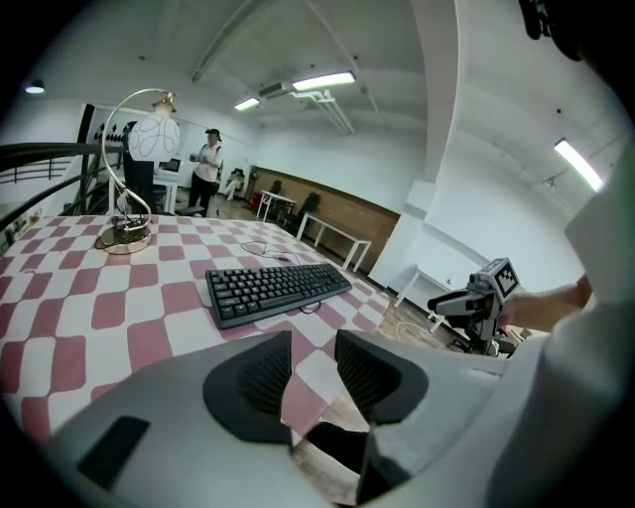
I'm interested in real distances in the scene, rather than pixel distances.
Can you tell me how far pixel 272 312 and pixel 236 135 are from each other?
6.57m

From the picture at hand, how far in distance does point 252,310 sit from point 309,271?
0.24 metres

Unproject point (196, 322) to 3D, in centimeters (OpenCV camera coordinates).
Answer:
(-20.4, 11.6, 20.8)

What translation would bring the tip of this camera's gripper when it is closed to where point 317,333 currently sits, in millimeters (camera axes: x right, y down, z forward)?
(-3, 115, 195)

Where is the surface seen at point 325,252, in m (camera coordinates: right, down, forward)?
(0.237, -0.077, 3.482)

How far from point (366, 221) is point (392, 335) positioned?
225.8 cm

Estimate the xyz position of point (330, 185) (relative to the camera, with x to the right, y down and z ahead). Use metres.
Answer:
(0.363, -1.695, 3.401)

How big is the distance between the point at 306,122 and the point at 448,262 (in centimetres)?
503.4

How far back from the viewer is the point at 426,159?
1.56 metres

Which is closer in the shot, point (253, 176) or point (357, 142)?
point (357, 142)

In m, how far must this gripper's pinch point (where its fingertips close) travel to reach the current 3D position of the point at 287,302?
0.23

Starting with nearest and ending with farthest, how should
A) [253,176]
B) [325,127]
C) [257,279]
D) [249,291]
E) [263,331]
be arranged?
[263,331], [249,291], [257,279], [325,127], [253,176]

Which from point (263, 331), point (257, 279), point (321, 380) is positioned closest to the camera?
point (321, 380)

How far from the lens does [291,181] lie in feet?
13.30

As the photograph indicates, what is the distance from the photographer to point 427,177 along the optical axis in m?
2.00

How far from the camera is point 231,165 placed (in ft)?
15.65

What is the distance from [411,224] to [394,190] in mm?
772

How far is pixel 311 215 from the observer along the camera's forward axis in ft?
8.92

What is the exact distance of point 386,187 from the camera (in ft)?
8.99

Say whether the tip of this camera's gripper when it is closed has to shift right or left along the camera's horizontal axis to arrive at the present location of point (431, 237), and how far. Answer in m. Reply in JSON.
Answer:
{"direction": "right", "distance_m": 2.121}

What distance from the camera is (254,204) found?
4.51 metres

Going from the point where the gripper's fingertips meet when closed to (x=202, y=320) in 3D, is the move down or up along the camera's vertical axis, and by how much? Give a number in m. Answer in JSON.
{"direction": "down", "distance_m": 0.061}

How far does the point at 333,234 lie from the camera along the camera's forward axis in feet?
11.53

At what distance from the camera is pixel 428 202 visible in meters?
2.14

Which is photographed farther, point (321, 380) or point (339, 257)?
point (339, 257)

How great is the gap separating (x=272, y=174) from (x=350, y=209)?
9.746ft

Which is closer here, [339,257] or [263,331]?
[263,331]
